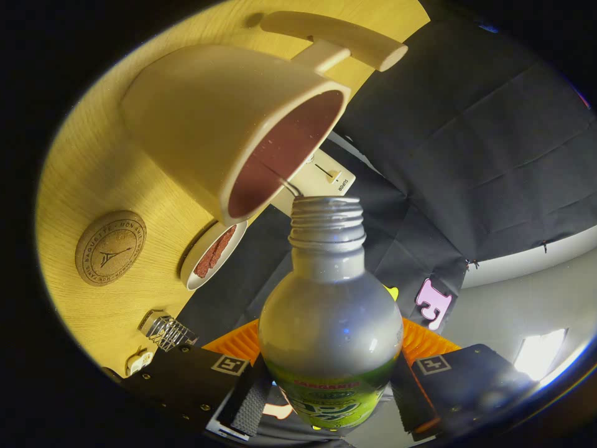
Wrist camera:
Distance from the spot at 385,338 to the cup @ 224,124, in cm? 10.0 centimetres
Find the distance between the spot at 438,186 and the bottle @ 331,312. Report lengths in cm. 112.4 centimetres
How far is the cup @ 224,124 from me, looking through this camera, in cm? 4.4 centimetres
How much distance separates the camera from the spot at 374,331, in cm? 6.4 centimetres
What's the difference between how far the spot at 451,122 is and how far the spot at 184,214 is from the camera, in cm? 34.6 centimetres
Tell me the distance from the viewpoint to the bottle @ 331,312. Report lengths in cm. 6.7 centimetres
Find the depth of the spot at 258,250. Report lengths in cm. 67.4 centimetres
How far does the spot at 251,368 lie from the point of view of this shot, in cm? 6.7 centimetres
